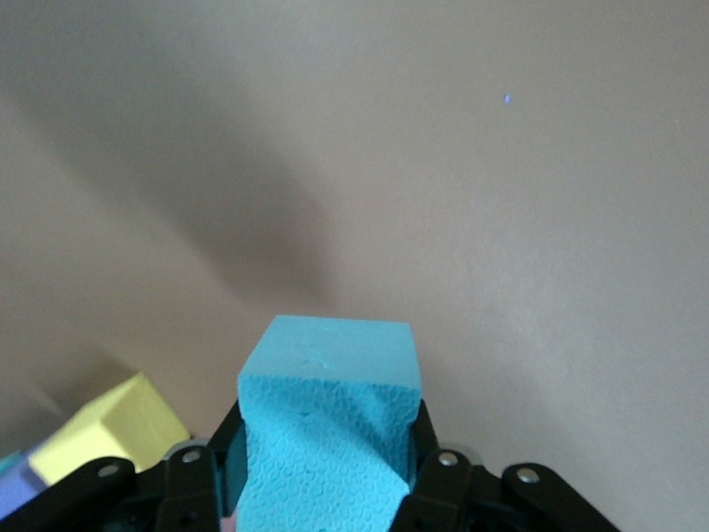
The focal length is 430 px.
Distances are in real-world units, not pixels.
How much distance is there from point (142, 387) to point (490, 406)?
0.852 ft

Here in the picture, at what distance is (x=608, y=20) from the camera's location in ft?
0.838

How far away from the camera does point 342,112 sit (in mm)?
271

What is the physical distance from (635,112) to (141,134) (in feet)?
1.037

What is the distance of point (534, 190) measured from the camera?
282 millimetres

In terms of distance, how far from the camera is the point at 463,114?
10.65 inches

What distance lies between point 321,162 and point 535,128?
138mm

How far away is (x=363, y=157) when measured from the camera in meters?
0.279

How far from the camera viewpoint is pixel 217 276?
0.301 m

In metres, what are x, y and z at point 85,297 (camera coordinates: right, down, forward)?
(-0.196, 0.019, 0.307)

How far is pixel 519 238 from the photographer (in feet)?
0.953

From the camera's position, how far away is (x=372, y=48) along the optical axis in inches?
10.30

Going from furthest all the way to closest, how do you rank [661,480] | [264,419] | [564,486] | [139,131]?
[661,480] → [139,131] → [264,419] → [564,486]

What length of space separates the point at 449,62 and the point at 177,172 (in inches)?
7.38

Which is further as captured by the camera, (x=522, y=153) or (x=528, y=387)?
(x=528, y=387)

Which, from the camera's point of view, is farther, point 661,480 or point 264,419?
point 661,480

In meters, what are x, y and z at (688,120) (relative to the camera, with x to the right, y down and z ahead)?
(0.209, -0.095, 0.269)

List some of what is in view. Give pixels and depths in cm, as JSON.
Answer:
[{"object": "light blue foam cube", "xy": [327, 438], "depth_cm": 13.4}]
